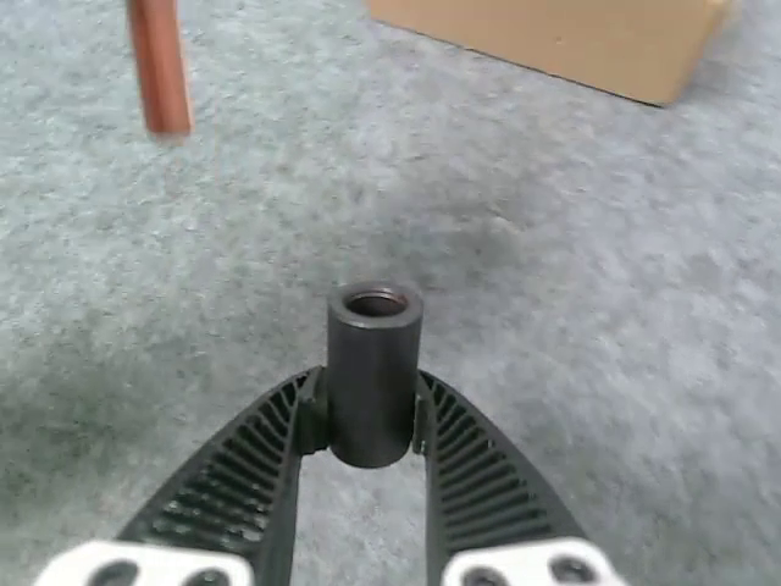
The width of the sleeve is 2.0cm.
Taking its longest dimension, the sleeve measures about 4.2cm.
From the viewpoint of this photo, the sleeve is 11.1cm away.
